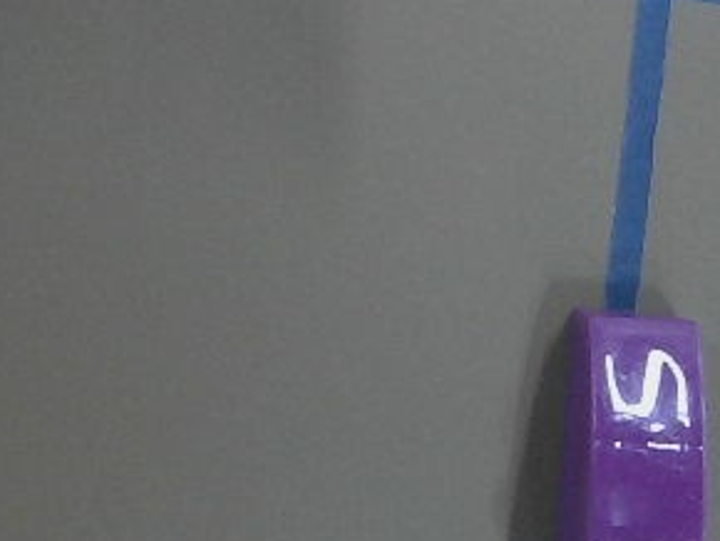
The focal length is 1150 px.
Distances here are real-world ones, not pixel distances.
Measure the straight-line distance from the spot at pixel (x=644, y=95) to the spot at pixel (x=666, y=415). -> 3.6 in.
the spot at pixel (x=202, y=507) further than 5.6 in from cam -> Yes.
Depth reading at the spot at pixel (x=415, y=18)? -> 12.5 in.
